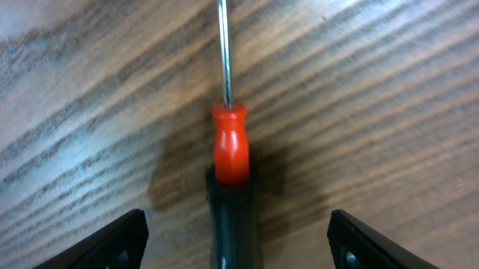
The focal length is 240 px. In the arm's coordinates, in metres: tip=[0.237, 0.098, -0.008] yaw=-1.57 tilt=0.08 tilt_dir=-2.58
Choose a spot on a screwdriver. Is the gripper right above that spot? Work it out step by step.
Screwdriver: pixel (230, 149)
Where the gripper would land: (237, 221)
Offset right in the image ≈ -0.002 m
Offset up in the image ≈ 0.037 m
Image right, in the arm's axes = (cos(yaw), sin(yaw)) = (cos(-1.57), sin(-1.57)) = (0.001, -1.000)
Image up, in the arm's axes = (-sin(yaw), cos(yaw)) = (1.000, 0.001)
Move = offset right * image right + offset up * image up = -0.002 * (0.001, -1.000) + 0.037 * (1.000, 0.001) = (0.037, 0.002) m
Goal = tip + move = (0.237, 0.098) + (0.037, 0.002) = (0.274, 0.100) m
Distance to move = sqrt(0.037^2 + 0.002^2) = 0.037 m
Lined up (within 0.02 m)? 0.037 >= 0.02, so no
